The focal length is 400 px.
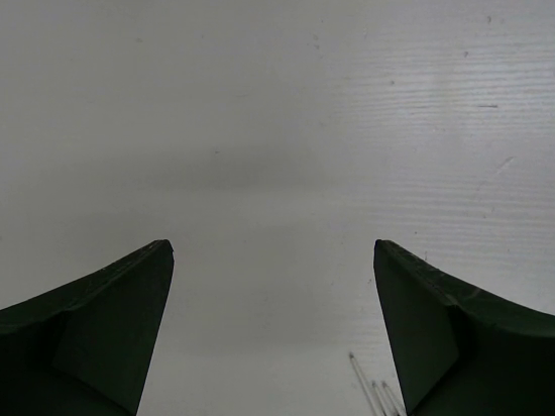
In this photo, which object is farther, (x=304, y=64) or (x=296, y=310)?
(x=296, y=310)

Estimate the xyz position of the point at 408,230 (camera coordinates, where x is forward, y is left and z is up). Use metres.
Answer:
(0.224, -0.075, -0.013)

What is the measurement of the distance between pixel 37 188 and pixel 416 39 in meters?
0.24

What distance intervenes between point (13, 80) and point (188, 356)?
0.663 feet

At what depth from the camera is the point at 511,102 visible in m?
0.20

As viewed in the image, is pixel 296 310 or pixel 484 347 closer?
pixel 484 347

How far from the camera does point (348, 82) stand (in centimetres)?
21.5

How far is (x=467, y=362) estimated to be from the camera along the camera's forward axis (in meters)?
0.07

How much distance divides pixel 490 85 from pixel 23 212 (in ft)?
0.94

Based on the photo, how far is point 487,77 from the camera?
0.672ft

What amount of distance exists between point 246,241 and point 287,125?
7.2 centimetres

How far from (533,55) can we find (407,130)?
0.242 ft

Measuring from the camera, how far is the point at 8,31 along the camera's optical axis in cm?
23.5

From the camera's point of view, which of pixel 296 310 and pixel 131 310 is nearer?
pixel 131 310

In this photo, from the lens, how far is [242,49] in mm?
219

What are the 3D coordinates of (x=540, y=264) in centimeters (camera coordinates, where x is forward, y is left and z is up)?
(21.7, -14.7, -3.1)

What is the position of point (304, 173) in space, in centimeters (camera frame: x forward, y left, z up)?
(22.6, -1.5, 2.0)

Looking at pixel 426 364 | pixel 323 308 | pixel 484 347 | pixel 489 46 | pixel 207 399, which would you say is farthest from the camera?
pixel 207 399

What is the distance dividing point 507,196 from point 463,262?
0.142 feet

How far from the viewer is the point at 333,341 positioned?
24.0 centimetres

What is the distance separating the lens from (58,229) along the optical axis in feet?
0.83

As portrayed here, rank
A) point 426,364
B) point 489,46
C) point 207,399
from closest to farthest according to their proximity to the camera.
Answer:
point 426,364
point 489,46
point 207,399

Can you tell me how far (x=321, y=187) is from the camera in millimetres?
226
